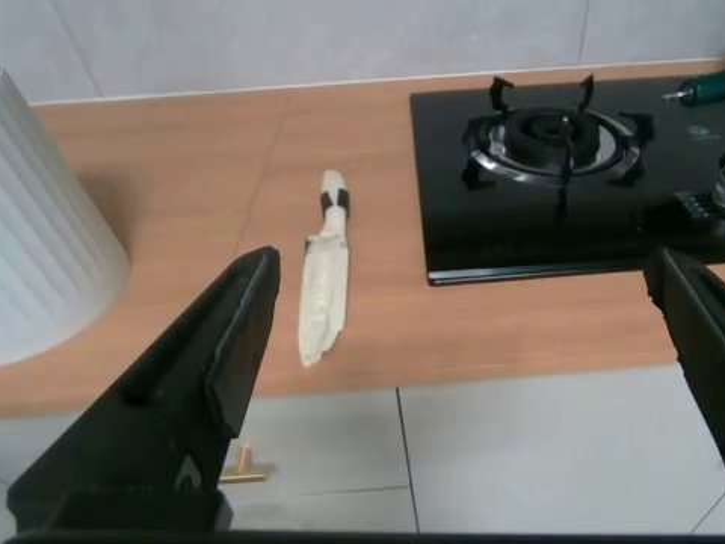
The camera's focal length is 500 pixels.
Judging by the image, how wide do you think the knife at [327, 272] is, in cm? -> I'd estimate 3.6 centimeters.
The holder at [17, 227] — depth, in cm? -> Estimated at 36.2 centimeters.
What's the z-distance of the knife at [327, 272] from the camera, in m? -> Approximately 0.409 meters.
